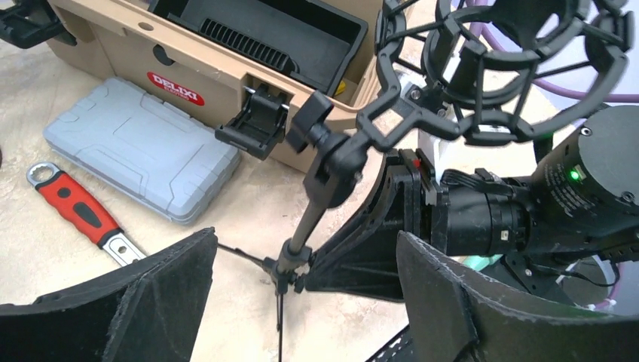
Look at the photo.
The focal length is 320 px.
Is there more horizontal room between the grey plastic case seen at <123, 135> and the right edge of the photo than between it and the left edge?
yes
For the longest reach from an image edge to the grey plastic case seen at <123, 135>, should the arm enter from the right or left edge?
right
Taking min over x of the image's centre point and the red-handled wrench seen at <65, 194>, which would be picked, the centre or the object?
the object
